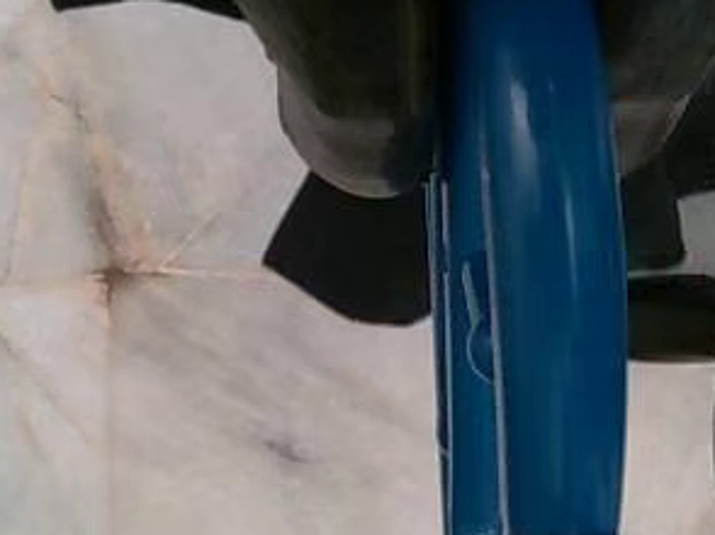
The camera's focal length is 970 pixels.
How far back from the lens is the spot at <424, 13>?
6.7 centimetres or so.

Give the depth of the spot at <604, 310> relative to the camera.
6.4 centimetres.

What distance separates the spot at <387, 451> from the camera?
I'd say 84.2 centimetres.

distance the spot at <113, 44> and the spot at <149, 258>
That's roughly 18.2 centimetres.

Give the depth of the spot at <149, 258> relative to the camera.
Somewhere near 84.3 centimetres.

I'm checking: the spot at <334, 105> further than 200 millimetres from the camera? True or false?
false

